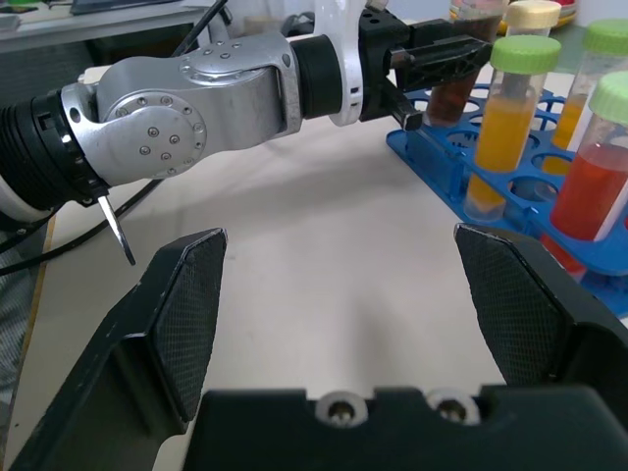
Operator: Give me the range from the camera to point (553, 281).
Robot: 6.7 cm
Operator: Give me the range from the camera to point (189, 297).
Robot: 7.5 cm
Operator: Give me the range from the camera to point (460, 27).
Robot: 25.0 cm
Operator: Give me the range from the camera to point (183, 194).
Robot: 31.9 cm
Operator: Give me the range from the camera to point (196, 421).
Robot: 4.9 cm
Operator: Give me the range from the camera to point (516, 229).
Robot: 24.4 cm
